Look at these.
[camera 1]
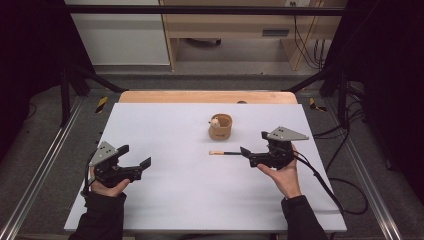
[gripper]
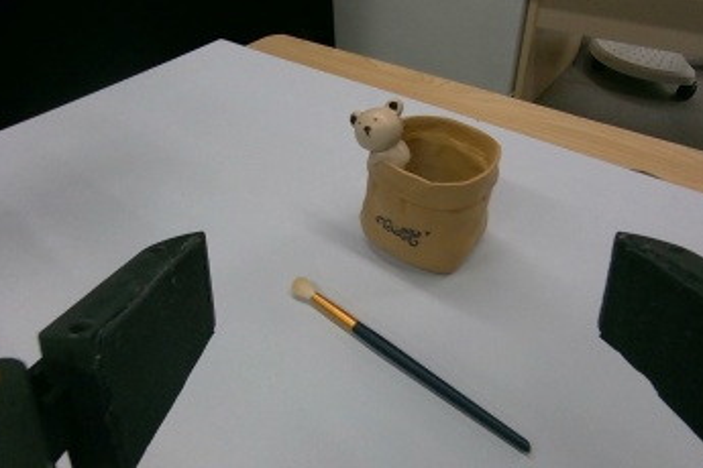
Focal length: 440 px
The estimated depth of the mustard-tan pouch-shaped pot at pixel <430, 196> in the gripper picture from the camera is 242 mm.
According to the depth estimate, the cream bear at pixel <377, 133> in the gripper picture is 240 mm from the camera.
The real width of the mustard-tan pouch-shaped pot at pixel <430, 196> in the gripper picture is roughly 72 mm.
